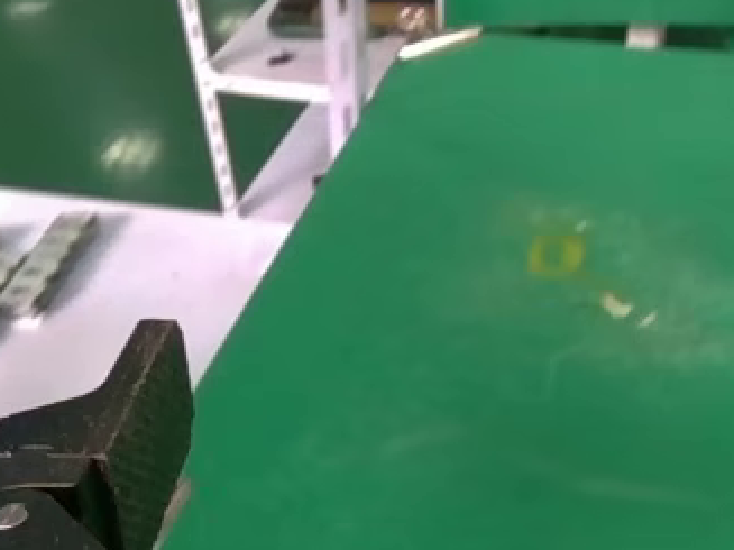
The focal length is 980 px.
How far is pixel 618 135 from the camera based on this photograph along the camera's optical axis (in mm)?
660

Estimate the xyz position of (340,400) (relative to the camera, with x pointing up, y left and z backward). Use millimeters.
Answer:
(-61, 12, -478)

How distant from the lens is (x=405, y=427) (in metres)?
0.46

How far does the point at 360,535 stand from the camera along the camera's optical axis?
0.42m

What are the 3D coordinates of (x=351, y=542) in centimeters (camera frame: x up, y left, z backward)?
(-11.3, 0.6, -41.4)

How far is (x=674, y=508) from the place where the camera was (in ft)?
1.37

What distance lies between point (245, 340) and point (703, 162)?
324 mm

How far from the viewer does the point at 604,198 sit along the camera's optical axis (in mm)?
601

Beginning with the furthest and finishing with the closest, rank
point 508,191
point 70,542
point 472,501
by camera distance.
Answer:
point 508,191
point 472,501
point 70,542

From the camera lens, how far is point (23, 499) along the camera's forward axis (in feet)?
0.37

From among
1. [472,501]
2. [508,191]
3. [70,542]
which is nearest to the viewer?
[70,542]

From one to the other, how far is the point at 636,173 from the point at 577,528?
0.29m

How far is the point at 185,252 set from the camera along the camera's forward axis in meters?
0.73

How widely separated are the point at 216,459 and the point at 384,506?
83 millimetres

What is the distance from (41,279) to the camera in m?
0.69

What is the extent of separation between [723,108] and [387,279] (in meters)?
0.30

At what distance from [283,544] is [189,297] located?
0.31 metres

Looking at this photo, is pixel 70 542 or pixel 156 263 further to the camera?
pixel 156 263

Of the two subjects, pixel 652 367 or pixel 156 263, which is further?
pixel 156 263

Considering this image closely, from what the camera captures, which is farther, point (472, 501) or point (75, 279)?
point (75, 279)

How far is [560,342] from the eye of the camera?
1.648ft

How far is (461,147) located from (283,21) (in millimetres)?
1122

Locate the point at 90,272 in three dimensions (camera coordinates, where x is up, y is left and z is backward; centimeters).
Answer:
(0.1, 19.7, -71.5)
